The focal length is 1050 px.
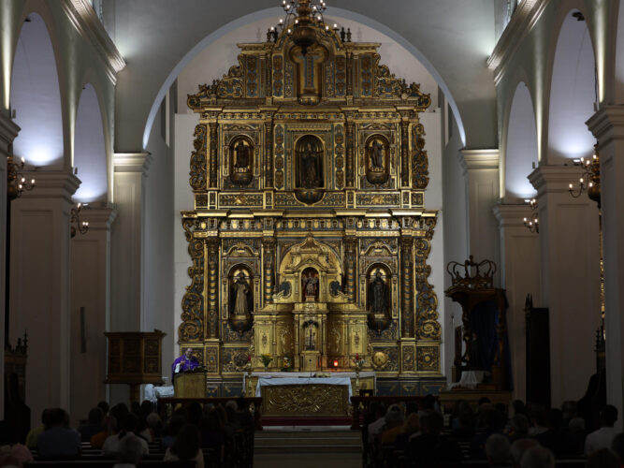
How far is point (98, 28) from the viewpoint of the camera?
14.6m

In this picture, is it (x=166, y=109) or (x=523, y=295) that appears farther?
(x=166, y=109)

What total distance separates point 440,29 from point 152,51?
4.55 m

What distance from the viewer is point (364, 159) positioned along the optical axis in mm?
23077

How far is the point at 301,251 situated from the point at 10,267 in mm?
10508

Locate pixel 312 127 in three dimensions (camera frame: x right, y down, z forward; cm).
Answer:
(0, -234, 2311)

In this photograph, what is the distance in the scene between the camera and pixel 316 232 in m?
22.9

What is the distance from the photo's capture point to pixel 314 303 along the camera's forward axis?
2197 centimetres

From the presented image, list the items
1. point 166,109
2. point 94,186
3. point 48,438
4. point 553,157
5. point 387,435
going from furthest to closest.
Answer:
point 166,109
point 94,186
point 553,157
point 387,435
point 48,438

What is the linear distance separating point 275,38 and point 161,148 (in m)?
3.63

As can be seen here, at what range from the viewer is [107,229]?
615 inches

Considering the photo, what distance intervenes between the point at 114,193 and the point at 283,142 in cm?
757

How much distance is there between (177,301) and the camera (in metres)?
22.8

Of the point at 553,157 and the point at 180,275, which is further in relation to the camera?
the point at 180,275

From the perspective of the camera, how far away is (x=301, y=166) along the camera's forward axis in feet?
75.9

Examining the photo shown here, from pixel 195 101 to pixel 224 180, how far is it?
1.85 meters

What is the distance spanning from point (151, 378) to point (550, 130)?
6.61 m

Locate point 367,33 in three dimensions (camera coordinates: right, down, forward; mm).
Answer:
(1247, -4532, 23733)

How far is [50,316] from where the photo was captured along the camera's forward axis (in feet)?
41.6

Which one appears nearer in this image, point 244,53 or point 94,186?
point 94,186

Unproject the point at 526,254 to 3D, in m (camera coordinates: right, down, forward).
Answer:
(3.17, 0.30, 15.57)

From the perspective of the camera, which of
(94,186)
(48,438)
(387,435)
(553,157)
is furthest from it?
(94,186)

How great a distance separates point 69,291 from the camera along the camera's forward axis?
43.5ft
